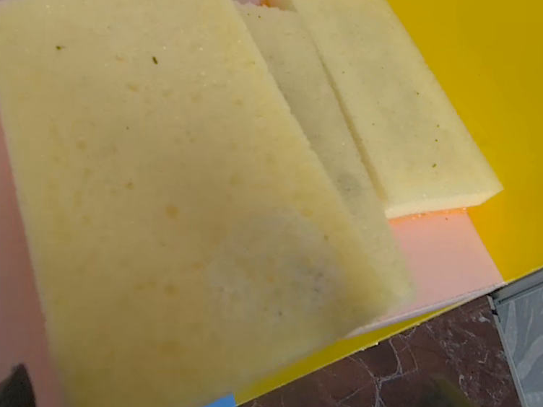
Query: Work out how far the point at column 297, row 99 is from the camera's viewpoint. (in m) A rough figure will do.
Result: Around 0.18m.
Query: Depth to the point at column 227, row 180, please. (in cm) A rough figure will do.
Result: 11cm or so.
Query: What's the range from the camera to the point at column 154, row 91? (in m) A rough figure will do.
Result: About 0.11m.
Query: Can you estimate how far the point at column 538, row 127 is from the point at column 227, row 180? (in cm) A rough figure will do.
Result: 15cm or so.
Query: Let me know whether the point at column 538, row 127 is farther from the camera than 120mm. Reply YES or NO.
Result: YES.
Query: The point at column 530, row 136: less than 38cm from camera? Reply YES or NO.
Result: YES.
